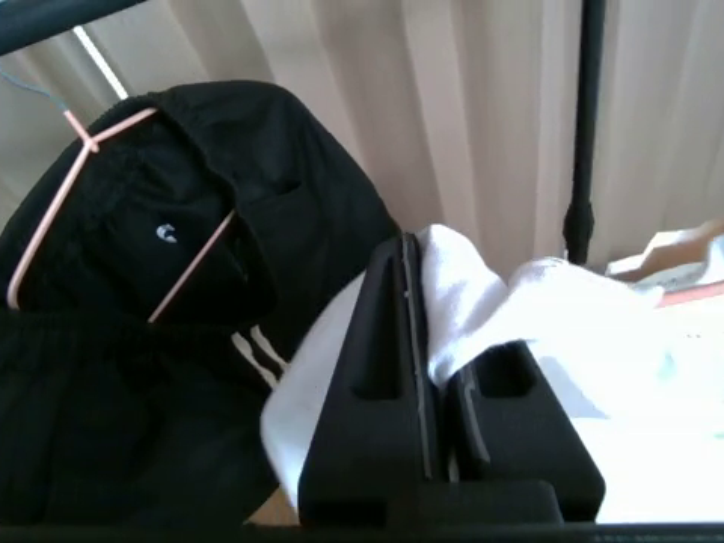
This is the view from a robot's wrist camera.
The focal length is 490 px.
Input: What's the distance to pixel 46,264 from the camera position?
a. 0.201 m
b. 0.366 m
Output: b
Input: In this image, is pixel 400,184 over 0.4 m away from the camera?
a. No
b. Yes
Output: b
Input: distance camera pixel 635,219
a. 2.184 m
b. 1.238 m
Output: b
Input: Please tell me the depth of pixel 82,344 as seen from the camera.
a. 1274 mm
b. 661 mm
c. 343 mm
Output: c
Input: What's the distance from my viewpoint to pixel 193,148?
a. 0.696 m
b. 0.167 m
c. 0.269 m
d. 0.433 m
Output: d
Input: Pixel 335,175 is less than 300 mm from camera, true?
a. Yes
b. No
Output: b
